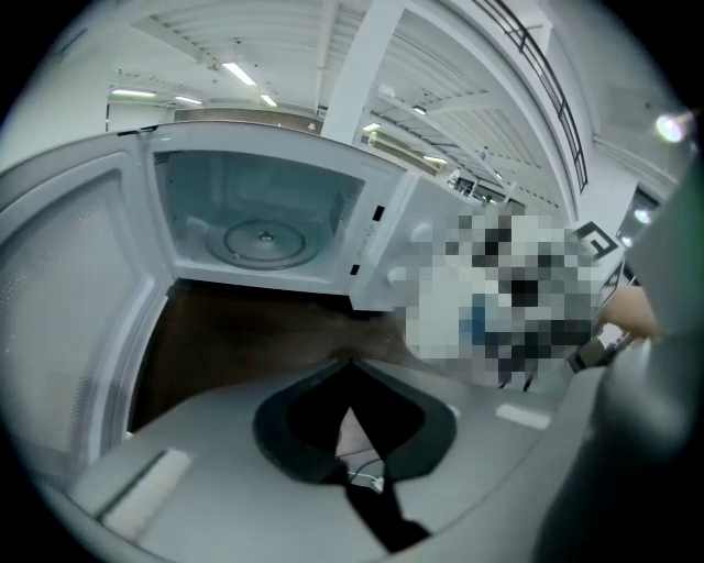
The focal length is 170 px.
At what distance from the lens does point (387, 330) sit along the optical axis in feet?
1.05

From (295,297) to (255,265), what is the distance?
9.2 cm

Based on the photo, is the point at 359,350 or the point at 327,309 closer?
the point at 359,350

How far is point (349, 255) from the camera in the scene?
0.842 feet

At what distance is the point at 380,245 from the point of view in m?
0.23

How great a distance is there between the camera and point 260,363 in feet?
0.65

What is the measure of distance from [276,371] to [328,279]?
165mm

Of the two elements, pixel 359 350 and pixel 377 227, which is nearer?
pixel 377 227

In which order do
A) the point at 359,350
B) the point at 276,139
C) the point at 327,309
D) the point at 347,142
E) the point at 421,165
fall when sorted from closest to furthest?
the point at 276,139, the point at 359,350, the point at 327,309, the point at 347,142, the point at 421,165

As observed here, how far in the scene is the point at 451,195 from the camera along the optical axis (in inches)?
7.06

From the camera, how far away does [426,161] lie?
4972 mm

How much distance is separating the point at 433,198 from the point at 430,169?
279.65 inches

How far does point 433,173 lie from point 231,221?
7.27m

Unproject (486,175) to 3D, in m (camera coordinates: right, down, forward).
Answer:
(1.537, -1.211, 1.383)

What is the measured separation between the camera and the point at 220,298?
23.9 centimetres

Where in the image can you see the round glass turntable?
(261, 238)

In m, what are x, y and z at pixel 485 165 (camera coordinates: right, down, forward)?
(1.303, -1.132, 1.152)

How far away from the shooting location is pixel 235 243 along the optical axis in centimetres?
28.3
